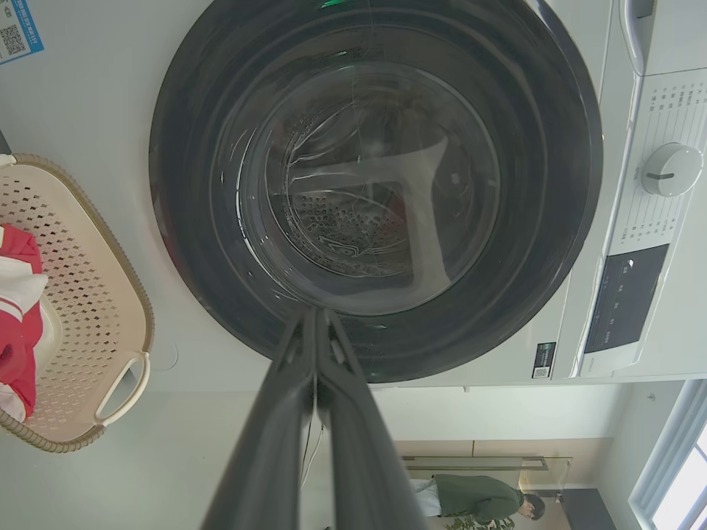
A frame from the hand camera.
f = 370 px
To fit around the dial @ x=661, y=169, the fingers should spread 5 cm.
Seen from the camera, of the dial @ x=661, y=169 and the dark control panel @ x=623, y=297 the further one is the dark control panel.
